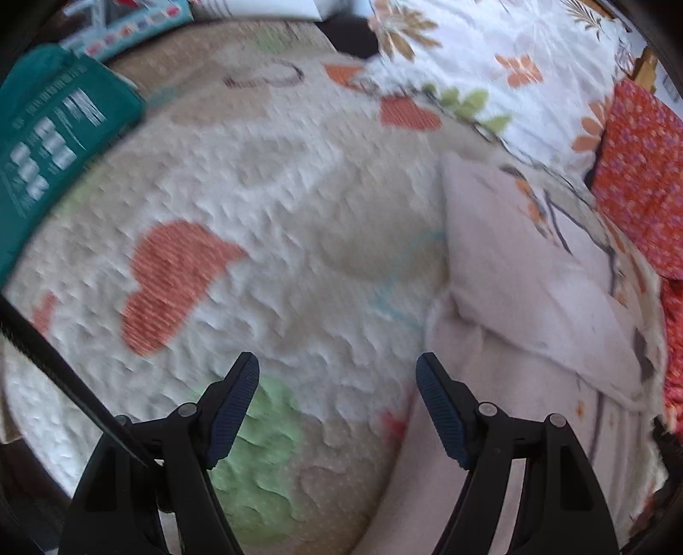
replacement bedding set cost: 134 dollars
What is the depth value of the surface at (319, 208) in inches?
7
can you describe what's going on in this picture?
a black two-fingered gripper is held open over a quilted bed cover with red and green shapes on it. a pale pinkish cloth lies on the right, near a white pillow with a leaf and flower print and some red patterned fabric. a teal package with white print sits at the upper left.
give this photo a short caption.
an open gripper hovering over a patterned quilt and a pale folded cloth.
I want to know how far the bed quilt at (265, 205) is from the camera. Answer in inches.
7
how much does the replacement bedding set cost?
134 dollars
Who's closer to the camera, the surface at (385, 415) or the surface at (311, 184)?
surface at (385, 415)
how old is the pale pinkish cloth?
the photo doesn't show how old it is, so i can't tell.
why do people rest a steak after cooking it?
resting helps the meat hold onto its juices when you slice it.
